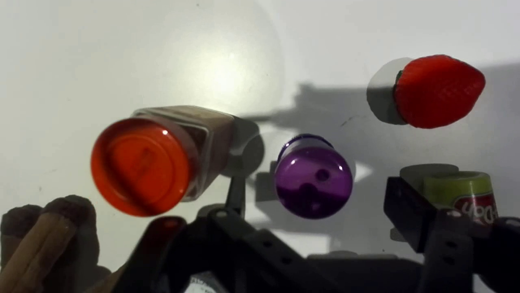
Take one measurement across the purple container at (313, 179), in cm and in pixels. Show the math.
Actual size: about 4.4 cm
Edge pixels: (283, 205), (338, 152)
Size in the image = sqrt((338 - 283)^2 + (205 - 152)^2) = 76 px
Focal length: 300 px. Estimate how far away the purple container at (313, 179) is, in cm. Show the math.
Distance = focal length * actual size / size in the image = 300 * 4.4 / 76 = 17.4 cm
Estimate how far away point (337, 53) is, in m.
0.213
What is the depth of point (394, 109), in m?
0.217
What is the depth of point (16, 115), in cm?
24.6
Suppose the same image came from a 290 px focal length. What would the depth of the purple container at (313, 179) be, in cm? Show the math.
Distance = focal length * actual size / size in the image = 290 * 4.4 / 76 = 16.8 cm
